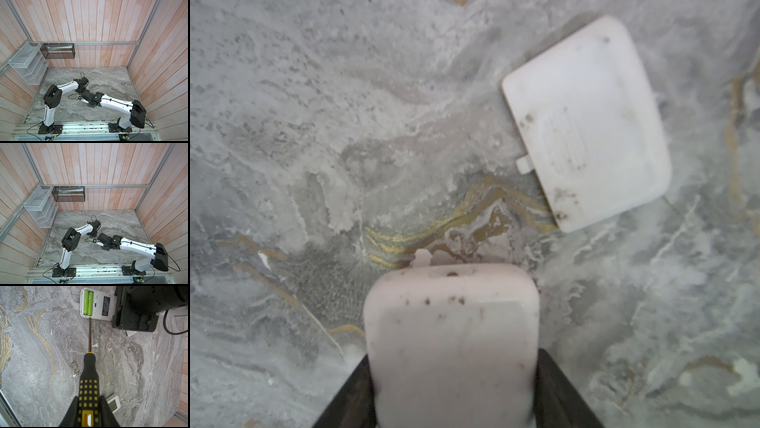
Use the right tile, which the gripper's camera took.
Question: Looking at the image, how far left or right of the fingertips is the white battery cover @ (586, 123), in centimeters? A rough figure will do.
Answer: Close to 4 cm right.

